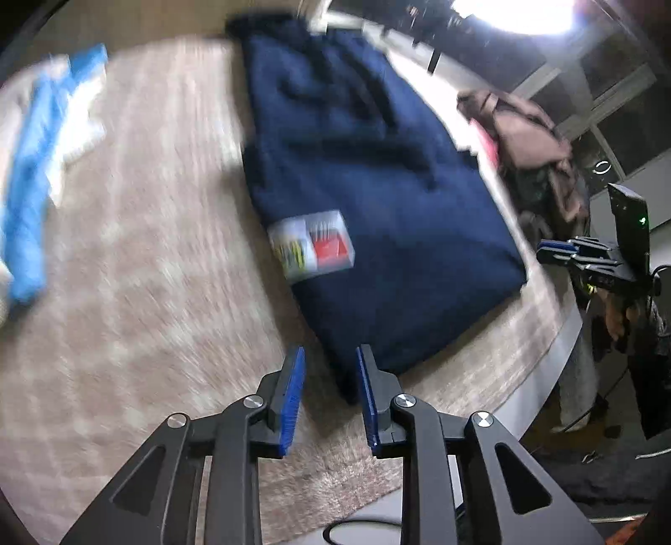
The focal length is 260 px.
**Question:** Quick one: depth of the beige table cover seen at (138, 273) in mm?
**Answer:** 116mm

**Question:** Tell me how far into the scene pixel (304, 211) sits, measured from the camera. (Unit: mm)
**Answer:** 149mm

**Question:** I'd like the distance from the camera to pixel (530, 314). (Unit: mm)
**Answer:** 244mm

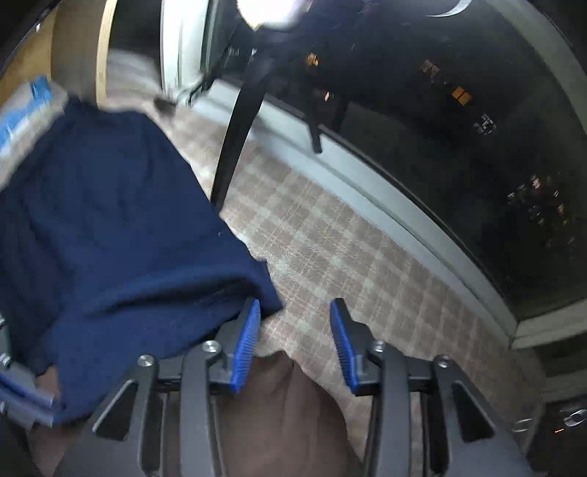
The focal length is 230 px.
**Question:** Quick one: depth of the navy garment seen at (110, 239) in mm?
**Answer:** 191mm

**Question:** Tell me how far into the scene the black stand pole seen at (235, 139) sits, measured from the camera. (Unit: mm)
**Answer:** 171mm

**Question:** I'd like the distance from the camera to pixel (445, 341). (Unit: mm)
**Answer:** 262mm

